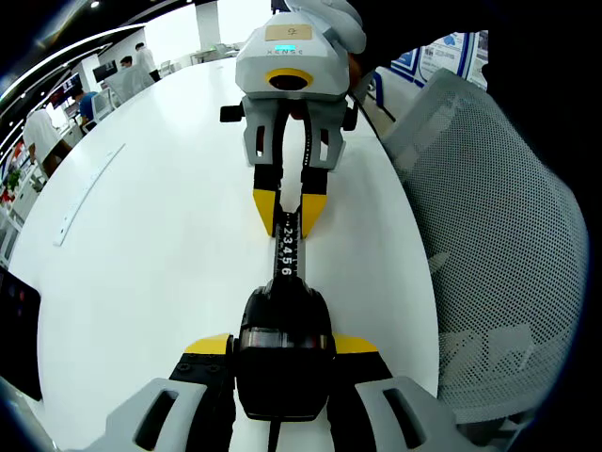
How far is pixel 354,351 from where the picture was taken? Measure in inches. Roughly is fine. 3
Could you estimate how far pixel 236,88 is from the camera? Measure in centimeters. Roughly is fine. 48
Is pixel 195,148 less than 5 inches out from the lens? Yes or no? no
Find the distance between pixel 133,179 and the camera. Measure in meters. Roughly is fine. 0.26
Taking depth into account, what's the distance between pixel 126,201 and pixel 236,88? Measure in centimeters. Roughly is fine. 48
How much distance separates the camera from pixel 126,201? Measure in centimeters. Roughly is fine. 23
